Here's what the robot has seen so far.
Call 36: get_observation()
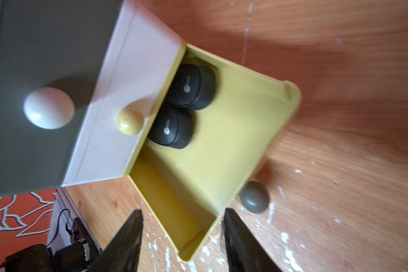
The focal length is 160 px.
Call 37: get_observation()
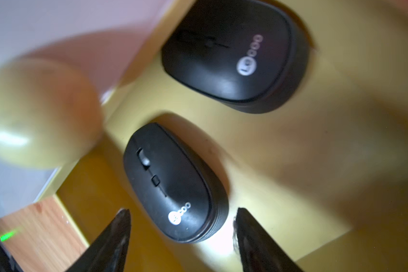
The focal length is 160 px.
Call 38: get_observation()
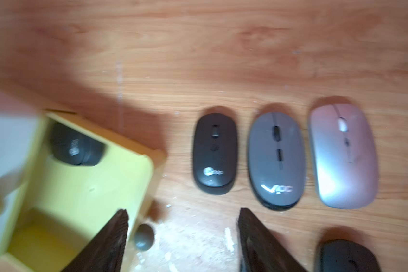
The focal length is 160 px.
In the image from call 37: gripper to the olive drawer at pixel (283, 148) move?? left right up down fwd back Right: 7.1 centimeters; up: 2.3 centimeters; forward: 3.7 centimeters.
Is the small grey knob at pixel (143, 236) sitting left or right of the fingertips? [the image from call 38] Left.
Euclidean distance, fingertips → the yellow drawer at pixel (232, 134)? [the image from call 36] Around 13.3 centimeters.
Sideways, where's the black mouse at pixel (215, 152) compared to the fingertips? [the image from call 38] Right: 3.6 centimeters.
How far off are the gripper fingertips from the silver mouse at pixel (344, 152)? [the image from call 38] Around 19.0 centimeters.
